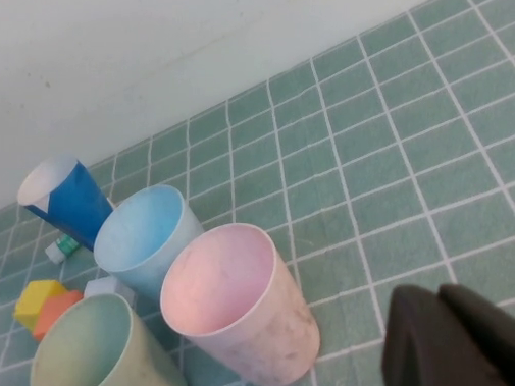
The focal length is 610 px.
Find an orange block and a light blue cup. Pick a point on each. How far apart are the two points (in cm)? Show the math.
Orange block: pixel (56, 305), depth ≈ 47.5 cm
Light blue cup: pixel (151, 227), depth ≈ 43.8 cm
Difference in the image plane ≈ 9.8 cm
Depth difference = 47.5 − 43.8 = 3.7 cm
Distance = √(difference in the image plane² + depth difference²) = √(9.8² + 3.7²) = 10.5 cm
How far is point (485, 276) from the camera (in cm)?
33.6
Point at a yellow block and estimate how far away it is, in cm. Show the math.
Location: (38, 291)
Edge pixels: (18, 321), (54, 280)
Size in the image = √((54 − 18)² + (321 − 280)²) = 55 px
Real size ≈ 4.1 cm
Depth = focal length × real size ÷ size in the image = 610 × 4.1 ÷ 55 = 45.5 cm
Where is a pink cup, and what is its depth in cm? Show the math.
Location: (233, 298)
Edge pixels: (191, 340), (294, 282)
Size in the image = √((294 − 191)² + (340 − 282)²) = 118 px
Real size ≈ 6.6 cm
Depth = focal length × real size ÷ size in the image = 610 × 6.6 ÷ 118 = 34.1 cm
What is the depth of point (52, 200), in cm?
42.6
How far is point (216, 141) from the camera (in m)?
0.556
